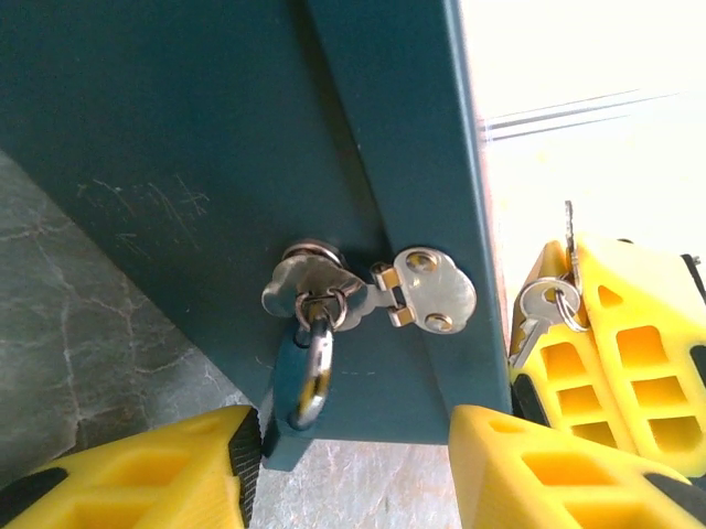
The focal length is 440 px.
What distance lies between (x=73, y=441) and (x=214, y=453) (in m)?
0.030

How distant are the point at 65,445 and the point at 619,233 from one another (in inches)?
27.67

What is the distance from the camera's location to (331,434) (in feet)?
0.432

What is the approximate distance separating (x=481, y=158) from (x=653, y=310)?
7.2 cm

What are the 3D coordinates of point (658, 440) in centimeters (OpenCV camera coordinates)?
(7.9, 4.4, 10.9)

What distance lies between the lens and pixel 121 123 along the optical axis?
0.067 m

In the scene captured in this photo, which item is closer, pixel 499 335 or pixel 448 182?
pixel 448 182

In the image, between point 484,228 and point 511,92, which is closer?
point 484,228

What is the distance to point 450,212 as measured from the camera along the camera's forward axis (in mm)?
65

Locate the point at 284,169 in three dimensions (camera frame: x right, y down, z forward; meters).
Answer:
(-0.010, -0.015, 0.068)

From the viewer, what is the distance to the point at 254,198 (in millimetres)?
74

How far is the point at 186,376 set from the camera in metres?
0.107

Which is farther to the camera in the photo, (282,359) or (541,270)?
(541,270)

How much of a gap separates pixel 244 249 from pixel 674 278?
0.354ft

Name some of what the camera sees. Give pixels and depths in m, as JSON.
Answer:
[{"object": "key", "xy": [544, 303], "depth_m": 0.113}]

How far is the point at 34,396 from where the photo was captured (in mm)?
73

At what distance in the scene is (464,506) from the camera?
84 millimetres

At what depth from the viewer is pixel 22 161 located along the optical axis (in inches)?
2.90
